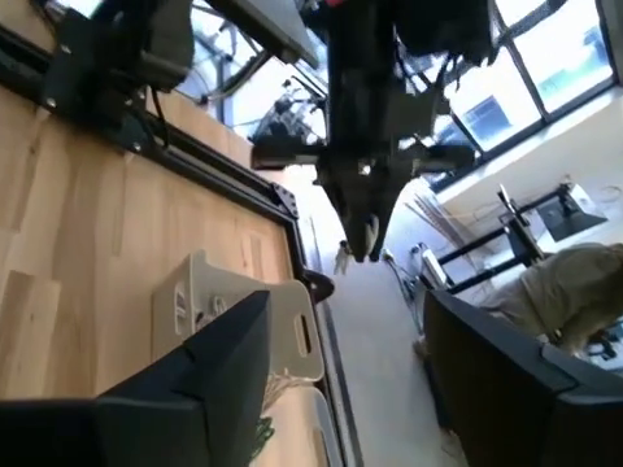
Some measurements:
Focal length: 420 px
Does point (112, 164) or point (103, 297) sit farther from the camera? point (112, 164)
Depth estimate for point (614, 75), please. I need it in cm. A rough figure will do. 390 centimeters
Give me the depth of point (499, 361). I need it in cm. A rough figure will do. 7 centimeters
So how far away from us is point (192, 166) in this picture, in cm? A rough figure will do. 63 centimeters
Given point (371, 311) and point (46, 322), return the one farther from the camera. point (371, 311)
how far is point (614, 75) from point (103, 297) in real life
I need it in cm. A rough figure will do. 487 centimeters
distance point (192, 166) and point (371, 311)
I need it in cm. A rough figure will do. 230 centimeters
